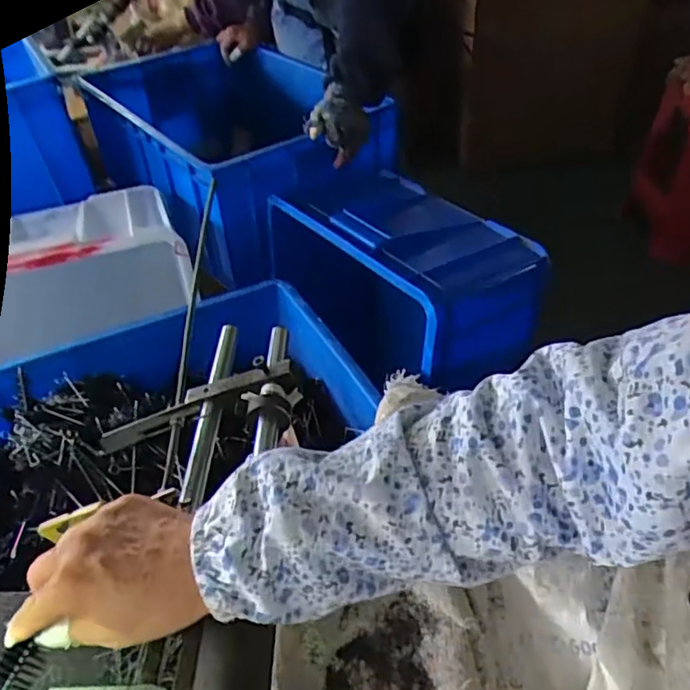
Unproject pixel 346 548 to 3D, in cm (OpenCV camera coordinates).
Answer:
(0.1, 9.9, 29.9)

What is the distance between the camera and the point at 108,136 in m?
1.226

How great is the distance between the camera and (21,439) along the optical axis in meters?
0.743

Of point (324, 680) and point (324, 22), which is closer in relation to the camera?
point (324, 680)

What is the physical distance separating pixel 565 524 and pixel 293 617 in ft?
0.473

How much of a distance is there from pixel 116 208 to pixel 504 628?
2.826 ft

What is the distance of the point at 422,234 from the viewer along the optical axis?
876 millimetres

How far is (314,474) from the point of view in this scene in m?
0.307

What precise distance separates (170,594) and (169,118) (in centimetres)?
116.6

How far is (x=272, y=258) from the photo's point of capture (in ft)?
3.498

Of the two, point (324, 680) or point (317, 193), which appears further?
point (317, 193)

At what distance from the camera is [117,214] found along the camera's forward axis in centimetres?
100.0

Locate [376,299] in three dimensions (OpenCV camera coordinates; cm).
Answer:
(5.8, -8.3, 111.6)

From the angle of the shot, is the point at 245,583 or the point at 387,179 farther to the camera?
the point at 387,179

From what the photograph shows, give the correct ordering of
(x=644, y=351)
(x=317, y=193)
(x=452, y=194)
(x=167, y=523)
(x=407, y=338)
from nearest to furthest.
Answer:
1. (x=644, y=351)
2. (x=167, y=523)
3. (x=317, y=193)
4. (x=407, y=338)
5. (x=452, y=194)

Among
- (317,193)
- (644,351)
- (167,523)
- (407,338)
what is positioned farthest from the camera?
(407,338)

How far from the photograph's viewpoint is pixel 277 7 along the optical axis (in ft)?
3.720

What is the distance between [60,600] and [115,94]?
44.40 inches

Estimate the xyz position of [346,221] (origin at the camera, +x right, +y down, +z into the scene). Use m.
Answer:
(0.002, -0.176, 0.874)

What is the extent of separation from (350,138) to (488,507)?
0.787 m

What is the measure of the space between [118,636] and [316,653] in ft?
0.504

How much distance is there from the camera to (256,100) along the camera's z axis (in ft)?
4.254

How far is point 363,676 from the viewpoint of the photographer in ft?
1.348
